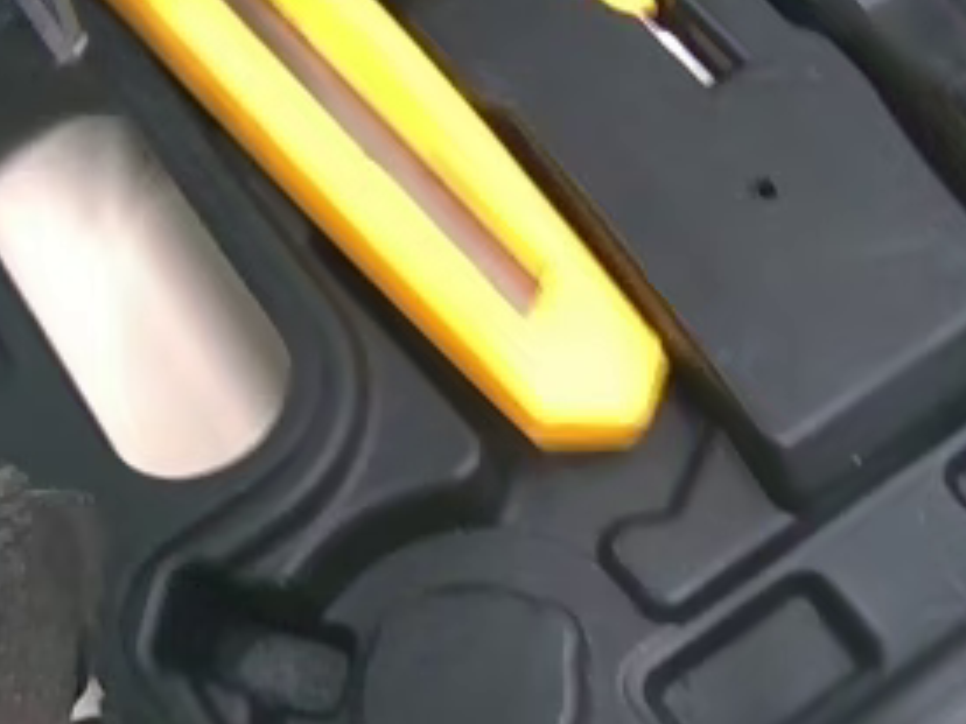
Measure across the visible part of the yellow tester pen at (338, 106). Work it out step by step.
Physical size ≈ 2.6 cm
Opposite edges: (266, 170), (411, 43)
Size in the image = √((411 − 266)² + (170 − 43)²) = 193 px
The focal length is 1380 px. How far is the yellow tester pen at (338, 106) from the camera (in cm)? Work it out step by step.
Depth = focal length × physical size / size in the image = 1380 × 2.6 / 193 = 18.6 cm
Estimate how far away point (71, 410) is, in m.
0.171
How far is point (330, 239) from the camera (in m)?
0.182
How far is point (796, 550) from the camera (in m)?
0.162
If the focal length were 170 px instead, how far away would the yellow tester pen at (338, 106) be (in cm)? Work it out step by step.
Depth = focal length × physical size / size in the image = 170 × 2.6 / 193 = 2.3 cm
